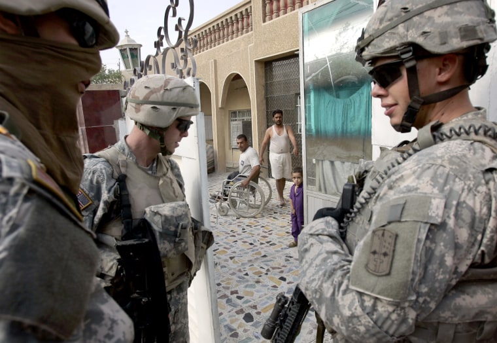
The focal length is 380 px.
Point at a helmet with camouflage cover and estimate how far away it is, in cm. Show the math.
Pixel: (160, 104)
Endpoints: (131, 118), (193, 88)
Size in the image = √((193 − 131)² + (118 − 88)²) = 69 px
Actual size ≈ 29.0 cm
Distance = focal length × actual size ÷ size in the image = 380 × 29.0 ÷ 69 = 159.7 cm
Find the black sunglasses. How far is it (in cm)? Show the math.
Pixel: (80, 27)
Endpoints: (63, 8), (96, 44)
Size in the image = √((96 − 63)² + (44 − 8)²) = 49 px
Actual size ≈ 10.5 cm
Distance = focal length × actual size ÷ size in the image = 380 × 10.5 ÷ 49 = 81.4 cm
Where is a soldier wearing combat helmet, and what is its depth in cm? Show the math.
Pixel: (148, 190)
Endpoints: (144, 76), (170, 340)
Size in the image = √((170 − 144)² + (340 − 76)²) = 265 px
Actual size ≈ 109.4 cm
Distance = focal length × actual size ÷ size in the image = 380 × 109.4 ÷ 265 = 156.9 cm
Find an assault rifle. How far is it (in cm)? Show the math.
Pixel: (140, 277)
Endpoints: (122, 175), (152, 342)
Size in the image = √((152 − 122)² + (342 − 175)²) = 170 px
Actual size ≈ 62.4 cm
Distance = focal length × actual size ÷ size in the image = 380 × 62.4 ÷ 170 = 139.5 cm
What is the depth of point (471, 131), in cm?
94.1
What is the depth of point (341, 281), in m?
0.96
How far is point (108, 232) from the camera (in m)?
1.48
